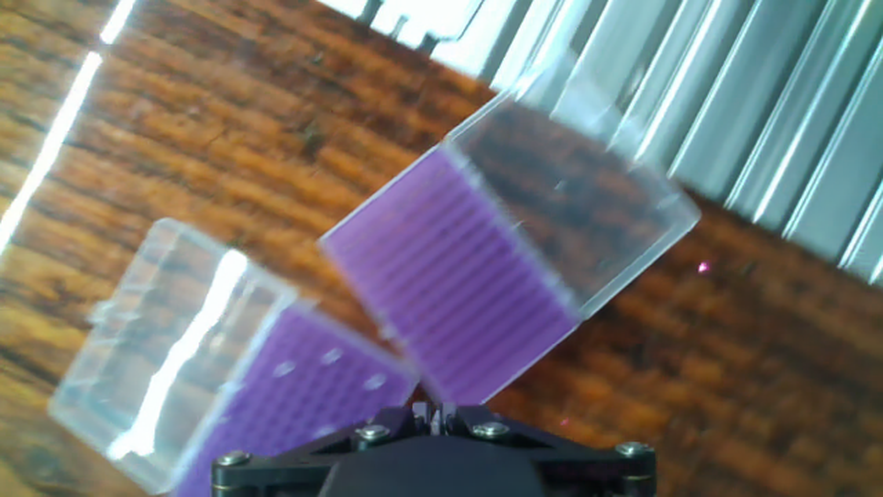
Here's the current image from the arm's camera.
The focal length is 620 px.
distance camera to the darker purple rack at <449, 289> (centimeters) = 32.8
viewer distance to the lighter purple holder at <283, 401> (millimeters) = 328
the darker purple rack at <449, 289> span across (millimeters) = 120
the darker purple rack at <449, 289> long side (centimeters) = 17.4
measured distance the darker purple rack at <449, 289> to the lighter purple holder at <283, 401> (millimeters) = 105
